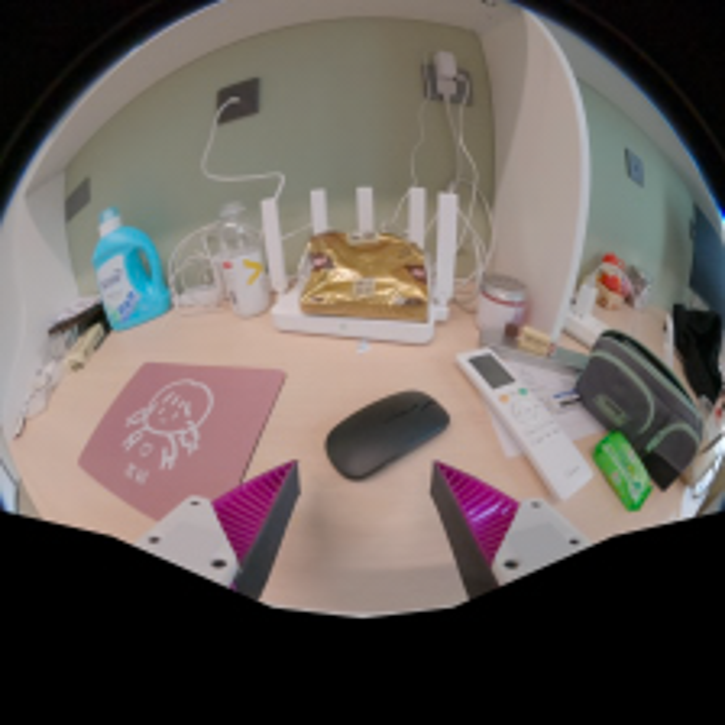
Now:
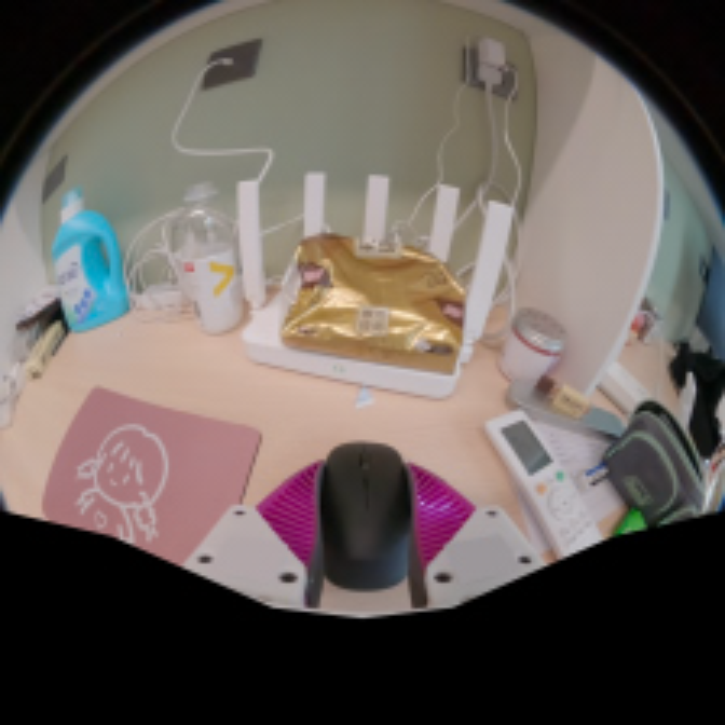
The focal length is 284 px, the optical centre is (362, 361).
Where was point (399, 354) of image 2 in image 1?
[385, 309]
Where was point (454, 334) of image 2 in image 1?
[422, 290]
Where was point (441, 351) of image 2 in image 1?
[414, 303]
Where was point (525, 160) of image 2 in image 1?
[488, 155]
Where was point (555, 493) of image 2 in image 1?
[518, 402]
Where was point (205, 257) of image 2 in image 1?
[239, 256]
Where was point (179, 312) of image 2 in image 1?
[216, 305]
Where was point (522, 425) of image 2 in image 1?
[489, 357]
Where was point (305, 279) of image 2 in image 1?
[315, 264]
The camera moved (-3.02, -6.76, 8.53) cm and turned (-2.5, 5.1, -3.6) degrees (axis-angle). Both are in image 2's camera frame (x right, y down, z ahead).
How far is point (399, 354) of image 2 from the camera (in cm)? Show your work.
Match in image 1: (385, 309)
Lens distortion: small
Corrected for the turn = (385, 309) rotated by (2.5, -5.1, 3.6) degrees = (363, 297)
Shift in y = 297 - 354 = -57 px
Pixels from centre = 297 - 361 = -64 px
Depth = (focal length × move down - pixels from centre × move ahead) / shift = (284 × (-6.76) - (-64) × 8.53) / (-57) = (-1919.84 - (-545.92)) / (-57) = -1373.92 / (-57) = 24.1 cm
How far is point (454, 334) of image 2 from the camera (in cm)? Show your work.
Match in image 1: (422, 290)
Lens distortion: small
Corrected for the turn = (422, 290) rotated by (2.5, -5.1, 3.6) degrees = (401, 281)
Shift in x = 401 - 454 = -53 px
Pixels from centre = 401 - 362 = 39 px
Depth = (focal length × move right - pixels from centre × move ahead) / shift = (284 × (-3.02) - 39 × 8.53) / (-53) = (-857.68 - 332.67) / (-53) = -1190.35 / (-53) = 22.5 cm
